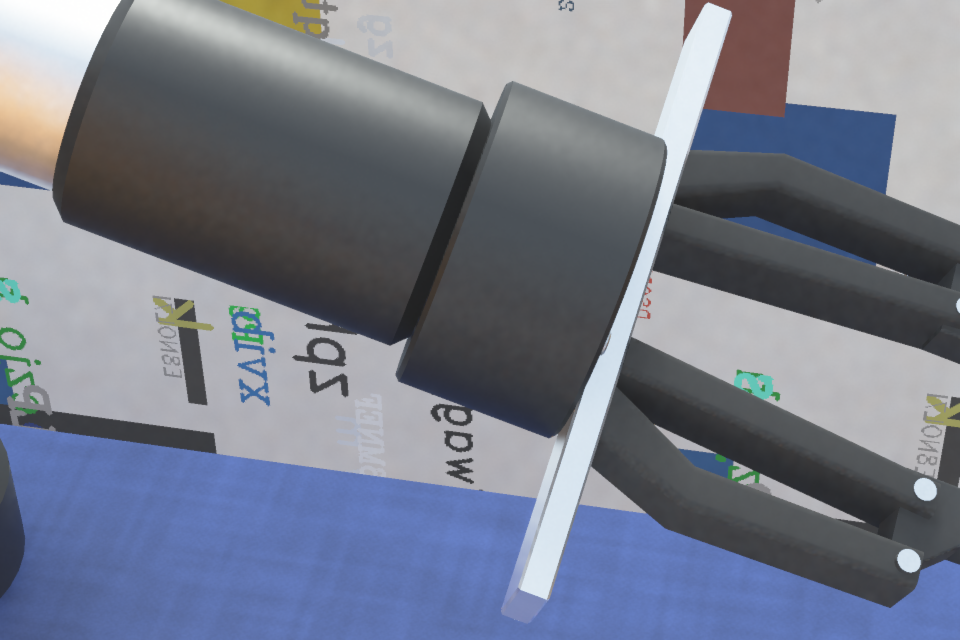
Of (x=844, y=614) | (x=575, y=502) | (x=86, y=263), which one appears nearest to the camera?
(x=575, y=502)

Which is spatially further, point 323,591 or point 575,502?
point 323,591

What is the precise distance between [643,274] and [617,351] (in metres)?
0.02

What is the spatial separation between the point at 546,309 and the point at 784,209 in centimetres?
7.0

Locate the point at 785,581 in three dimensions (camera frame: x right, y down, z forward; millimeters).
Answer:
(82, 70, 567)

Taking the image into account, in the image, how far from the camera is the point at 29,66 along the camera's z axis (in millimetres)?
386

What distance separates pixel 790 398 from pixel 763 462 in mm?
449

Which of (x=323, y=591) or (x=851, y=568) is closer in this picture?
(x=851, y=568)

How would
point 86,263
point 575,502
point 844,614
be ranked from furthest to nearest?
point 86,263 → point 844,614 → point 575,502

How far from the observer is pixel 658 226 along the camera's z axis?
41.0cm

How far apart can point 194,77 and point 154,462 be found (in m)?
0.24

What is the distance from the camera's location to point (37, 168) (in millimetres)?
396

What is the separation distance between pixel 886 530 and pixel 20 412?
0.62 meters

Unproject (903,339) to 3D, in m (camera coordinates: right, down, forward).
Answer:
(0.085, 0.004, 0.426)

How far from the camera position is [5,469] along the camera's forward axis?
55.9cm

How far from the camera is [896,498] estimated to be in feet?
1.30

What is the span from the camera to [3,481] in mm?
556

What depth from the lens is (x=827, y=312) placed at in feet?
1.39

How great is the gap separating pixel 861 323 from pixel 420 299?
0.09m

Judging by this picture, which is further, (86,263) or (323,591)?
(86,263)

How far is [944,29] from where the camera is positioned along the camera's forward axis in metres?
0.73

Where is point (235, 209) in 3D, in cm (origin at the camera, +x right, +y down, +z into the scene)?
(-4.5, -2.0, 38.5)

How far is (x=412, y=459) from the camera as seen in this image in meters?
0.92
